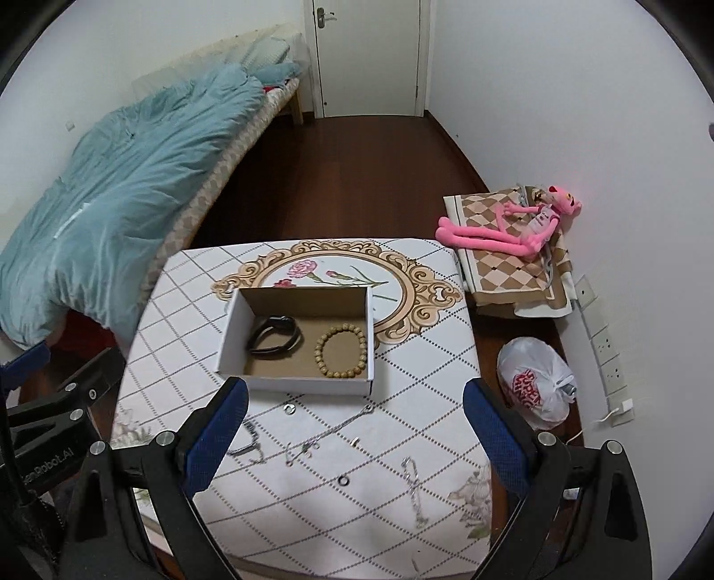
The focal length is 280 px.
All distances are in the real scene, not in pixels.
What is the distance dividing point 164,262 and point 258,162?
4.573 feet

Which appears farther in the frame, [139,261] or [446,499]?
[139,261]

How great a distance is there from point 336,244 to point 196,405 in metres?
0.357

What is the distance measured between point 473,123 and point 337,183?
0.873 meters

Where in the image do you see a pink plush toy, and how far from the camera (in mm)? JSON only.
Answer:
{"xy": [533, 244], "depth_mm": 639}

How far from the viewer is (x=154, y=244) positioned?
0.469 m

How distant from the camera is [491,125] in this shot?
3.377 ft

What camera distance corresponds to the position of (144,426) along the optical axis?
306mm

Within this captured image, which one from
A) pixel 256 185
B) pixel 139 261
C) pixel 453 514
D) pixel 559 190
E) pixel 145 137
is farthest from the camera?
pixel 256 185

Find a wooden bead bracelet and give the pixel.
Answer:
[341,352]

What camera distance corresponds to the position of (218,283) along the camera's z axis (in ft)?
1.480

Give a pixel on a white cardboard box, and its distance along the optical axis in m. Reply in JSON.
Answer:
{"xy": [227, 338], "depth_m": 0.320}

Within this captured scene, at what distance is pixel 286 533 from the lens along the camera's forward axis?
0.241m

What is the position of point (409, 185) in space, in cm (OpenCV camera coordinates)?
(29.7, -64.1, 137.8)

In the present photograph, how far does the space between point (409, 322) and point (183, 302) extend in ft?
1.297

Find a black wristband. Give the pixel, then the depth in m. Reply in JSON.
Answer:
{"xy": [274, 341], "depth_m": 0.386}

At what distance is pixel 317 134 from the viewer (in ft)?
5.965

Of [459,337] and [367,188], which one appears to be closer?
[459,337]

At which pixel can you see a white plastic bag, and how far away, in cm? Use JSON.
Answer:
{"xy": [533, 383], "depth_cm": 57.9}

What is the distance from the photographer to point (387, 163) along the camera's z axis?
1.516 metres

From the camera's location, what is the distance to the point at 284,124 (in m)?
1.998

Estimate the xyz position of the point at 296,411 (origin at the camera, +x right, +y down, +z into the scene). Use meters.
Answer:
(-0.075, 0.139, 0.332)

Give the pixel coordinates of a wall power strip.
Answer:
(602,343)
